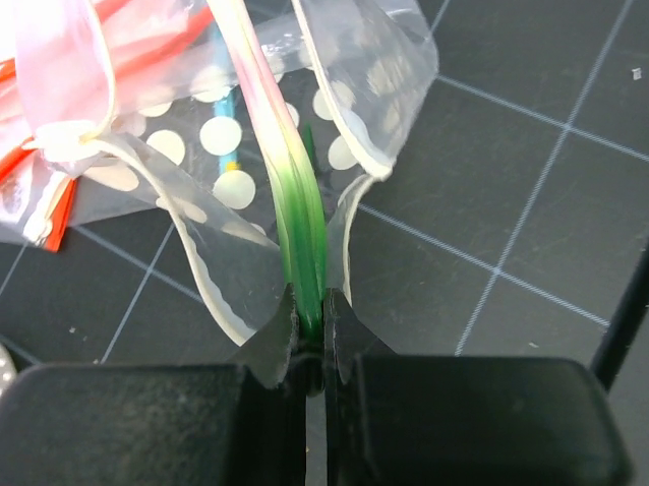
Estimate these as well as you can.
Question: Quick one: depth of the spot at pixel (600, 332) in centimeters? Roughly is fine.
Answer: 24 centimeters

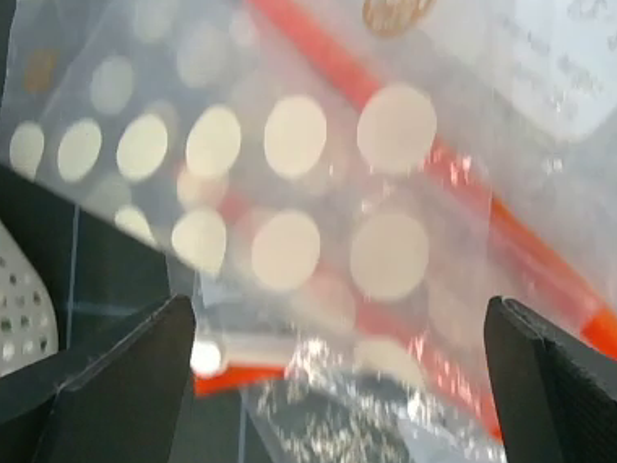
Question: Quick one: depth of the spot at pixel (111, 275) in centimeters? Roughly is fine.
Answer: 31 centimeters

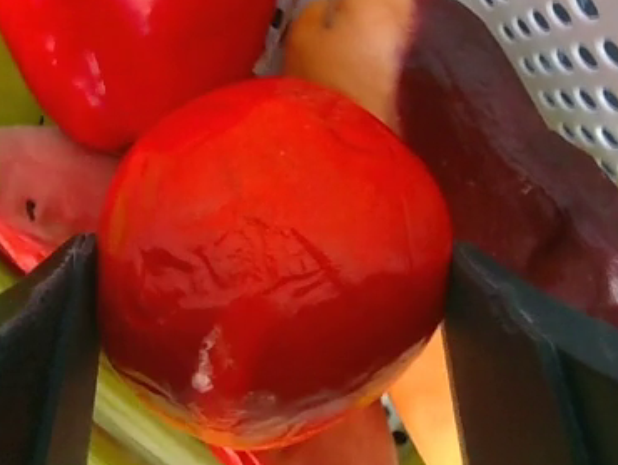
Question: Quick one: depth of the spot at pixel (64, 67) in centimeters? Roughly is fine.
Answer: 15 centimeters

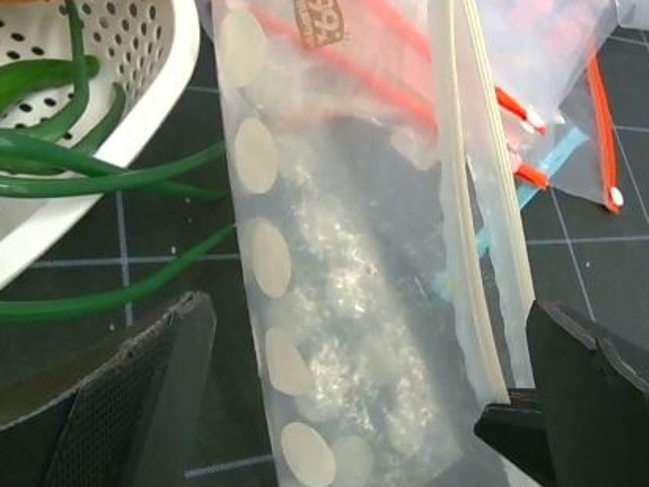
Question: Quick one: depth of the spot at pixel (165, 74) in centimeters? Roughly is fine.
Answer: 27 centimeters

